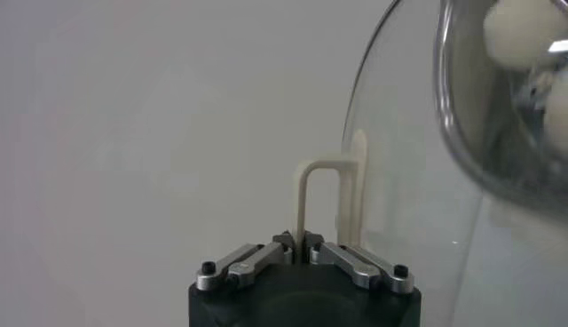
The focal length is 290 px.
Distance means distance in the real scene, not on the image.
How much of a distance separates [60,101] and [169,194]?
256 millimetres

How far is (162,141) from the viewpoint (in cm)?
53.5

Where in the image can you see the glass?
[399,179]

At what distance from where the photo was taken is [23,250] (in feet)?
1.926

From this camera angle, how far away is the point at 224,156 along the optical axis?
0.534 meters

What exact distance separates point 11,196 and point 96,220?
0.572ft

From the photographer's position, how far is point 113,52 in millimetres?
499

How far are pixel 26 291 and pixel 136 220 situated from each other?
0.293 metres

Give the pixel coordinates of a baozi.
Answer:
(524,27)

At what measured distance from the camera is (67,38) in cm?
50.0

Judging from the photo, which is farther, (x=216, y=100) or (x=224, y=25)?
(x=216, y=100)

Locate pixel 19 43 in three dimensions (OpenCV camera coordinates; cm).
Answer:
(-47.1, -21.2, 51.2)

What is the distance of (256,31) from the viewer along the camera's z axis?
0.472 m

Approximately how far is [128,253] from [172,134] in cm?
25.8

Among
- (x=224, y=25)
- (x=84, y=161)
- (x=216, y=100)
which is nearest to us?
(x=224, y=25)

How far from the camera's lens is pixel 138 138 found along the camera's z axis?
1.762ft

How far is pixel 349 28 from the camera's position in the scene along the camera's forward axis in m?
0.465

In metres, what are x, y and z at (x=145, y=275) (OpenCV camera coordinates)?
(-0.284, 0.223, 0.586)

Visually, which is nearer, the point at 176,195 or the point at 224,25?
the point at 224,25
